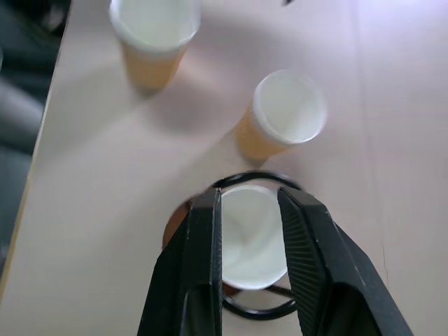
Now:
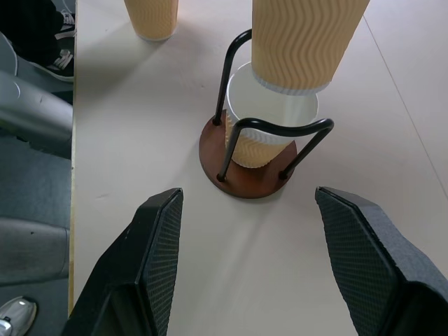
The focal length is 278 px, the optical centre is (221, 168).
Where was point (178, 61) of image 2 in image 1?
[166, 118]
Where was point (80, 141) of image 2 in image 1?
[32, 194]
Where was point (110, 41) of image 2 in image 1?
[95, 76]
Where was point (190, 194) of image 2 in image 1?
[142, 278]
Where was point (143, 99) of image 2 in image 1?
[117, 155]
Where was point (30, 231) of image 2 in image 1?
out of view
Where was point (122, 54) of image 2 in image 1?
[106, 96]
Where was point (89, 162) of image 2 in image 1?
[36, 222]
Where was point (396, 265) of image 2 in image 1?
on the gripper
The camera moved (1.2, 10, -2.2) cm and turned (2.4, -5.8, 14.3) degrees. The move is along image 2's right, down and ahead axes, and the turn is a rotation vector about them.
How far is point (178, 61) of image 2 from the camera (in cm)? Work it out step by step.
Same point in image 1: (166, 118)
Lens distortion: small
Without the rotation = (166, 118) rotated by (-2.4, 5.8, -14.3) degrees = (186, 142)
Disparity in y = 142 - 61 = 81 px
Pixels from centre = 142 - 168 = -26 px
Depth = (focal length × move down - pixels from centre × move ahead) / disparity = (278 × 10 - (-26) × (-2.2)) / 81 = (2780 - 57.2) / 81 = 2722.8 / 81 = 33.6 cm
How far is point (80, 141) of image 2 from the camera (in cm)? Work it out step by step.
Same point in image 1: (32, 194)
Lens distortion: small
Without the rotation = (32, 194) rotated by (-2.4, 5.8, -14.3) degrees = (82, 244)
Disparity in y = 244 - 141 = 103 px
Pixels from centre = 244 - 168 = 76 px
Depth = (focal length × move down - pixels from centre × move ahead) / disparity = (278 × 10 - 76 × (-2.2)) / 103 = (2780 - (-167.2)) / 103 = 2947.2 / 103 = 28.6 cm
